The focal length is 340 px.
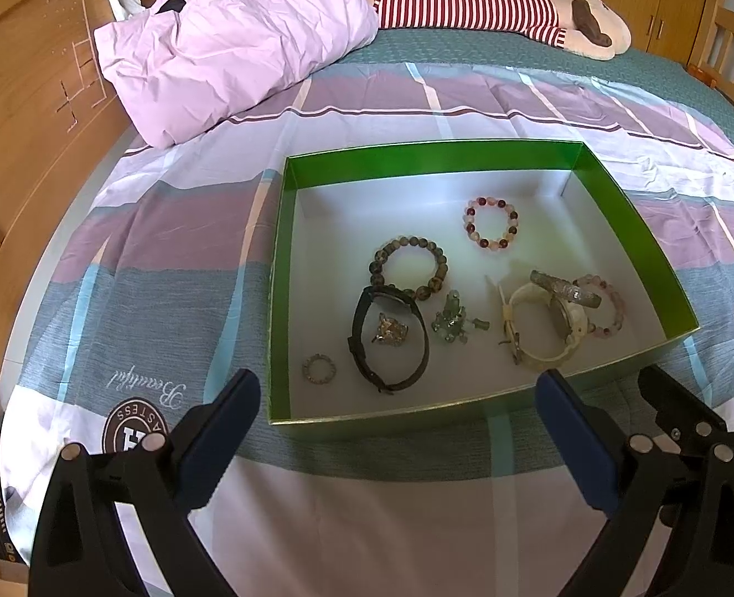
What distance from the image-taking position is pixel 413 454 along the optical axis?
203mm

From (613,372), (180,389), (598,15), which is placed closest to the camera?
(613,372)

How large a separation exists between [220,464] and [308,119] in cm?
45.1

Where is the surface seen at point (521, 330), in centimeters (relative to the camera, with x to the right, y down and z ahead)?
(11.5, 2.5, 23.6)

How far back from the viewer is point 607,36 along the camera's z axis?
0.542 meters

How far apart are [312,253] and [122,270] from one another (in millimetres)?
221

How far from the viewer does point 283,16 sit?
1.368ft

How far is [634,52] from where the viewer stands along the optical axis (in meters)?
0.710

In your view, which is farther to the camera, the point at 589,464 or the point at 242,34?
the point at 242,34

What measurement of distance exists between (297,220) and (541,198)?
242 millimetres

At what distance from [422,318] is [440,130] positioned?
0.268m

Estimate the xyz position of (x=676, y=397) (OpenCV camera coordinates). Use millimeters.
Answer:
(121, 43, 89)

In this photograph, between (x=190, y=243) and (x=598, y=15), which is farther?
(x=598, y=15)

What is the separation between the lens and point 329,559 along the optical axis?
0.169m

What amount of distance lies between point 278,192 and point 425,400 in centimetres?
24.4

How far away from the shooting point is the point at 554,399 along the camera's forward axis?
0.290 feet

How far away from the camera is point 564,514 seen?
6.54 inches

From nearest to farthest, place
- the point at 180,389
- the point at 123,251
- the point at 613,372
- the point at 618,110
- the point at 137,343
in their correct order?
1. the point at 613,372
2. the point at 180,389
3. the point at 137,343
4. the point at 123,251
5. the point at 618,110

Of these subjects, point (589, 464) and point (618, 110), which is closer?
point (589, 464)

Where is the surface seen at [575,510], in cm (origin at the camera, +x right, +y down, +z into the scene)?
(13.6, 14.8, 16.6)

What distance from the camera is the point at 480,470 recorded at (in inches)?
7.58

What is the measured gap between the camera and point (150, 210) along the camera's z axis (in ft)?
1.106

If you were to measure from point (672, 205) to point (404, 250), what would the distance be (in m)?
0.366
